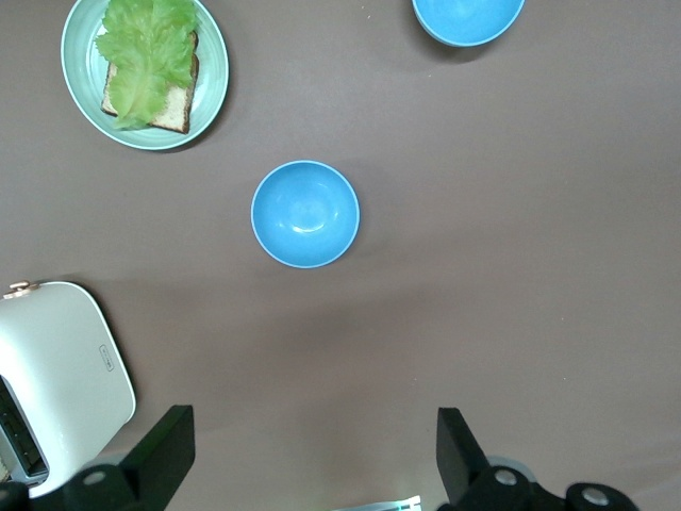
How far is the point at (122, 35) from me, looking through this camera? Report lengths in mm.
~492 millimeters.
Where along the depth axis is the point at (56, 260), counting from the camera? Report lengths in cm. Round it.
~58 centimeters.
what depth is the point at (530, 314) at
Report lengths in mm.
~608 millimeters.
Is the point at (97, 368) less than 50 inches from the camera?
Yes.
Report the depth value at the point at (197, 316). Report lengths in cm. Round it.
~60 centimeters.
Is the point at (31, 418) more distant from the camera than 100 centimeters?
No.
